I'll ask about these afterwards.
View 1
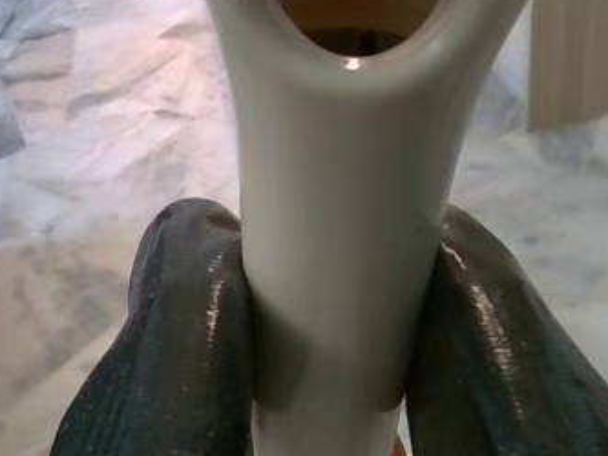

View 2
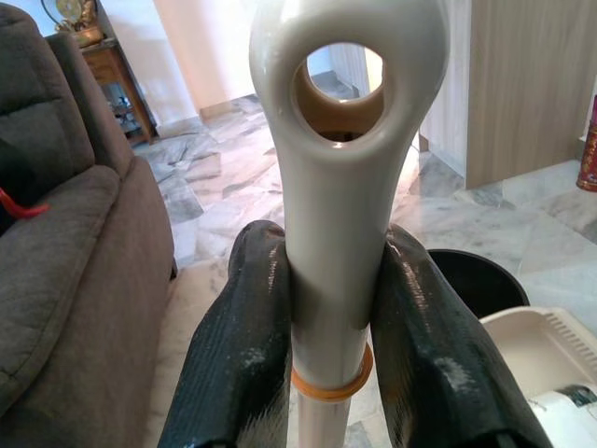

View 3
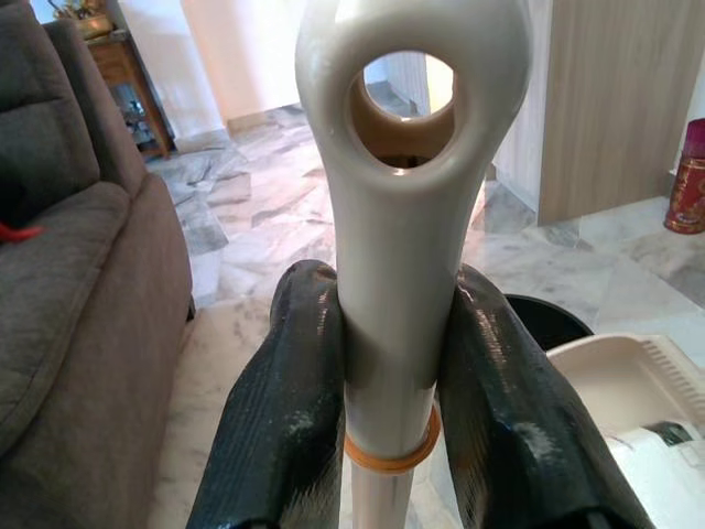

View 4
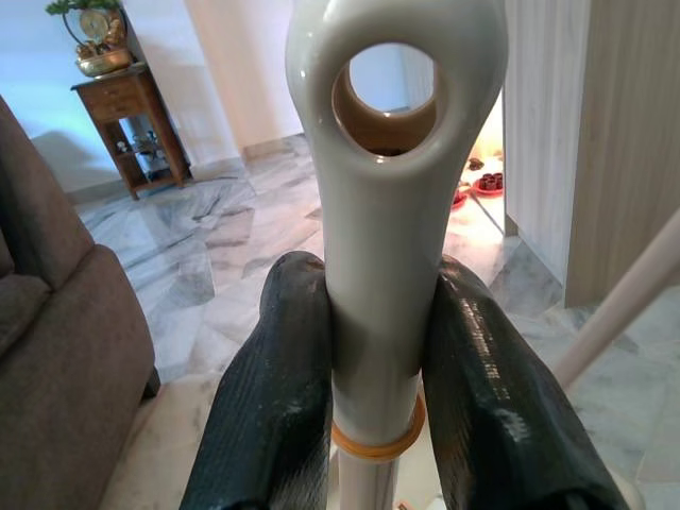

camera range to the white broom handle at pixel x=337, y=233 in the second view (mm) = 69
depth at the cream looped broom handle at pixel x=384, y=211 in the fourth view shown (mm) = 65
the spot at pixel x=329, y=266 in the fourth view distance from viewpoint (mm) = 81
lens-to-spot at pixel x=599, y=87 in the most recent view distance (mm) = 807
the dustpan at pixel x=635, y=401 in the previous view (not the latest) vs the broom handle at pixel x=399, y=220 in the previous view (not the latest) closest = broom handle
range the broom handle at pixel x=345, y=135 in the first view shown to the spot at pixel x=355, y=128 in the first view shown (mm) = 1
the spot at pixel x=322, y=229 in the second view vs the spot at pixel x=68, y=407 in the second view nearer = spot at pixel x=322, y=229 in the second view
